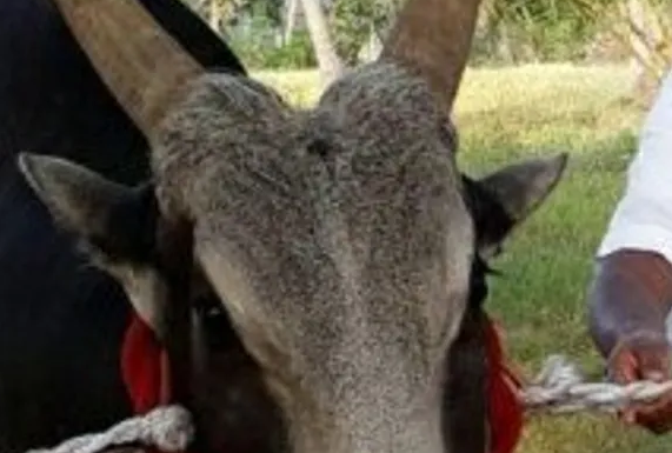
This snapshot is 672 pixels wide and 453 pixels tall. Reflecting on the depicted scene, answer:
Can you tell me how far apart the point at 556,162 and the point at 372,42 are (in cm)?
2588

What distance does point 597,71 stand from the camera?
103 feet

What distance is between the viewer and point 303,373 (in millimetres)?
2443

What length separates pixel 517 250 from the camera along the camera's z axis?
12093 millimetres

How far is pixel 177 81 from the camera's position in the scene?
278 centimetres

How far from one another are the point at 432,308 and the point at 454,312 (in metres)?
0.05

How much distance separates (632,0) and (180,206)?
13283 mm

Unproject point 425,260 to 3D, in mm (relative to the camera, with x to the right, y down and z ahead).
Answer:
(98, 37, 2515)

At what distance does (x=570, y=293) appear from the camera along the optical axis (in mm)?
10525

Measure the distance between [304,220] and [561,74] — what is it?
28.7 metres

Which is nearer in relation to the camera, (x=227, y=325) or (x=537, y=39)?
(x=227, y=325)

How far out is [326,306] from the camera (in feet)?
8.03

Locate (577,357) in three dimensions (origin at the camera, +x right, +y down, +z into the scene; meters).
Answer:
(0.96, 0.52, 9.15)

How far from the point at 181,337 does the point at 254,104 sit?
28 centimetres

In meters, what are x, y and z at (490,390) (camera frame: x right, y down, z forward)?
(0.18, 0.19, 2.67)

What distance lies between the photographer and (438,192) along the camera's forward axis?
8.49 ft

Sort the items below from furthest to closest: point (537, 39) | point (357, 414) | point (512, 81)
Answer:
point (512, 81) → point (537, 39) → point (357, 414)

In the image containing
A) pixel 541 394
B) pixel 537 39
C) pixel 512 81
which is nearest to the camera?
pixel 541 394

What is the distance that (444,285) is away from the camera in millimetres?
2528

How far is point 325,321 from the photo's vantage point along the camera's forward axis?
2.44 meters

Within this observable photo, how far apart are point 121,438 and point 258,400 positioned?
21 cm

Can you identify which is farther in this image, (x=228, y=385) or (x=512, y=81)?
(x=512, y=81)
